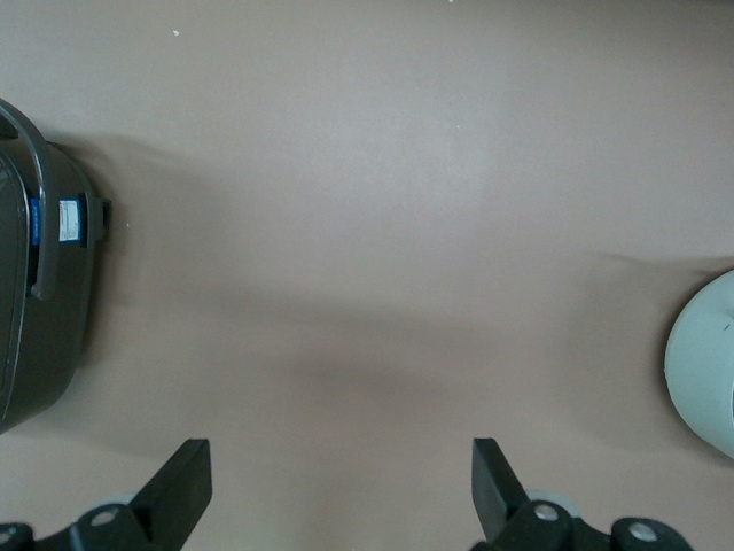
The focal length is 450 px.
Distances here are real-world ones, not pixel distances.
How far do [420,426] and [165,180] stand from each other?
1.522ft

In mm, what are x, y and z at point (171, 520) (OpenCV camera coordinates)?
(-55, 67, 123)

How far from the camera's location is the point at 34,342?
473mm

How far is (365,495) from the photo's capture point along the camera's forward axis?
61.2 cm

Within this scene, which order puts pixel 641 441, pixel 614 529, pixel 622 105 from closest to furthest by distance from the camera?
pixel 614 529 < pixel 622 105 < pixel 641 441

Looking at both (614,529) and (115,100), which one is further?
(115,100)

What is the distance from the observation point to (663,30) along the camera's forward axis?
20.53 inches

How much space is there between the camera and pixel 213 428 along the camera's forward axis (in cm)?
61.0

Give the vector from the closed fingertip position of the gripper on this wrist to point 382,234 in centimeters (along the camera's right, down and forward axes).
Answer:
(2.5, -12.0, 40.2)

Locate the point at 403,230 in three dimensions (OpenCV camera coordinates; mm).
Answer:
(41, -64, 564)

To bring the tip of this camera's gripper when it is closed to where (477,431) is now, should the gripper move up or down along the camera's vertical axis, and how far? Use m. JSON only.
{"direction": "down", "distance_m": 0.139}

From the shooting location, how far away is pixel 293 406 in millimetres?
601

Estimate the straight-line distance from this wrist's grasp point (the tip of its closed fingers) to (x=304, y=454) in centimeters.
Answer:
48.4

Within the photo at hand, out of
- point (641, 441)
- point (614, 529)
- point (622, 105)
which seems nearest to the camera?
point (614, 529)

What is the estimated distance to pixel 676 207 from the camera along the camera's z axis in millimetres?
546

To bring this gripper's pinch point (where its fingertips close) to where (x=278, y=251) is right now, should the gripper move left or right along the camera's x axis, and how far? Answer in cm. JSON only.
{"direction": "left", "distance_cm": 10.9}

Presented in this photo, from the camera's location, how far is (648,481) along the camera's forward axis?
59.2 cm

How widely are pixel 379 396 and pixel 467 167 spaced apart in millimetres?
318

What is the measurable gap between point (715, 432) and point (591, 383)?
134 mm

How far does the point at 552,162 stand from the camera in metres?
0.546

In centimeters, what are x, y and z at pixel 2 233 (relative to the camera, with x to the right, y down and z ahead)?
(-36.1, -4.6, 43.3)

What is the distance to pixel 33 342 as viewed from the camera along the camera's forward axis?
1.545 ft

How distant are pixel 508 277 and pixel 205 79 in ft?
1.491

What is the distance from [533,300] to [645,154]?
0.222 m

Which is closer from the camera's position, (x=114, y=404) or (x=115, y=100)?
(x=115, y=100)

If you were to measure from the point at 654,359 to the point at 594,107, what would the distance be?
329 millimetres
